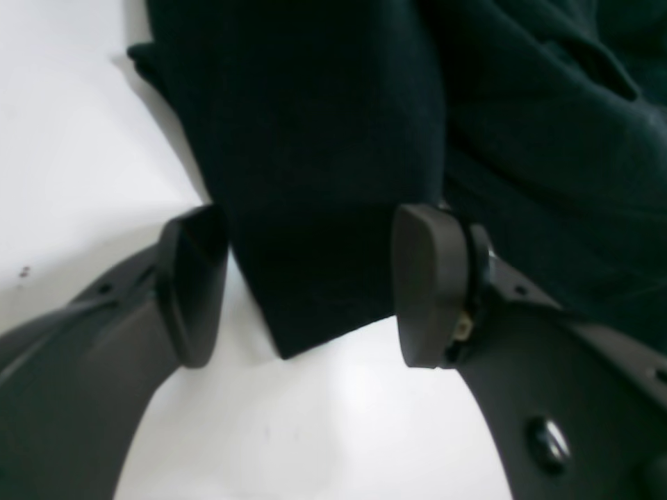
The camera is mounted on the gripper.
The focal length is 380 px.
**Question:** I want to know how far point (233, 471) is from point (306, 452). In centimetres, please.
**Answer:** 2.1 cm.

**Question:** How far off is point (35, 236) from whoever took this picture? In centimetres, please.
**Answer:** 9.2 cm.

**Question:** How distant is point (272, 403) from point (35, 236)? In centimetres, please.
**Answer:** 7.7 cm.

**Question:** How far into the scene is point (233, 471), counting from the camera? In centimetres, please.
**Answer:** 10.3 cm.

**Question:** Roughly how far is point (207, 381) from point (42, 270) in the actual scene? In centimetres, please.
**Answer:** 5.1 cm.

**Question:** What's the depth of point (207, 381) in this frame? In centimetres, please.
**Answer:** 10.5 cm.

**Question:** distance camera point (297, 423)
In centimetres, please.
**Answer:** 11.2 cm.

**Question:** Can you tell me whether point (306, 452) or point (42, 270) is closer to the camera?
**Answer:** Point (42, 270).

